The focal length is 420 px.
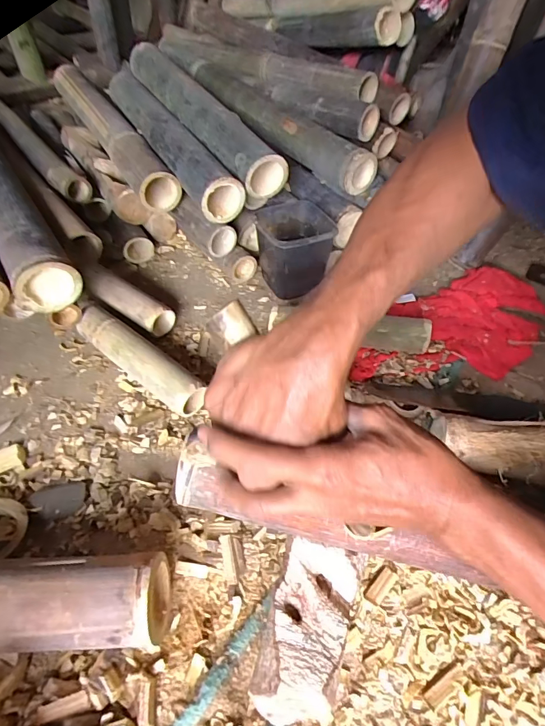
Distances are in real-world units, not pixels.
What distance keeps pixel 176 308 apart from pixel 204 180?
0.684 ft

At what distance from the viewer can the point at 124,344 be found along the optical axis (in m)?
0.584

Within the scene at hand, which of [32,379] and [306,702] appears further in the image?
[32,379]

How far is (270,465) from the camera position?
266 mm

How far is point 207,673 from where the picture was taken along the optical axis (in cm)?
38.7

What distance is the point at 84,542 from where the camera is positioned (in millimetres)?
459

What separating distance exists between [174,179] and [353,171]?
297mm

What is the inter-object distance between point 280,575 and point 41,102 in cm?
143.3

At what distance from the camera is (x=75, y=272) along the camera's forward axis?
0.527 m

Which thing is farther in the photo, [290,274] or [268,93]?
[268,93]

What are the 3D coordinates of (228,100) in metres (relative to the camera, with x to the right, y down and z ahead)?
(-0.089, -0.529, 0.843)

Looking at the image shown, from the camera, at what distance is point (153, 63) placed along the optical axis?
811 mm

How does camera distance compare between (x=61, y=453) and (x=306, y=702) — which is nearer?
(x=306, y=702)

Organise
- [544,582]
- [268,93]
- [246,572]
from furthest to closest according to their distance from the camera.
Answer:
[268,93] > [246,572] > [544,582]

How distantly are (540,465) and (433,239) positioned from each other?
0.342 meters

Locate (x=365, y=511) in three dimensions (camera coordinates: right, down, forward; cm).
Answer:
(6.1, 9.8, 27.5)

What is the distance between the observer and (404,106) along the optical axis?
807 mm

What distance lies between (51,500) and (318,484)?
14.45 inches

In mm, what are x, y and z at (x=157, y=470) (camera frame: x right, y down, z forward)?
(-144, 135, 524)

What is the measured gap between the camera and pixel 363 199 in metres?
0.750

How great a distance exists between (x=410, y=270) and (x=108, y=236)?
2.238 ft

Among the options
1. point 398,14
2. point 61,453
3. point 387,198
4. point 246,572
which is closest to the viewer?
point 387,198

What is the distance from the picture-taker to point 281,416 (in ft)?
0.889
